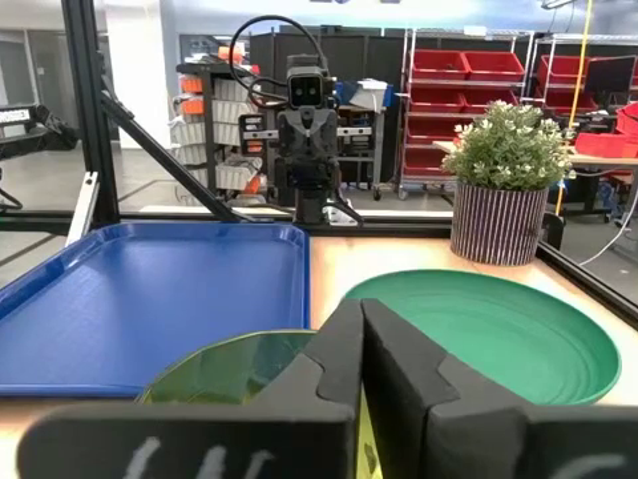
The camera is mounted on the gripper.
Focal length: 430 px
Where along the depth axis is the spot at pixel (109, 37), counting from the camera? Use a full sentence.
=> Looking through the camera, the spot at pixel (109, 37) is about 449 centimeters away.
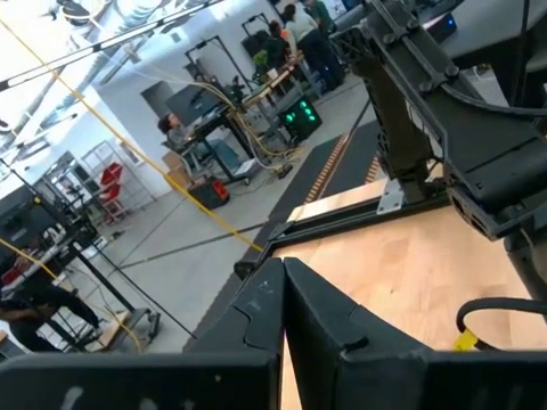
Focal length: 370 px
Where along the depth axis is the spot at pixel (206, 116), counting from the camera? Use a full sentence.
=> Looking through the camera, the spot at pixel (206, 116) is about 484 centimeters away.
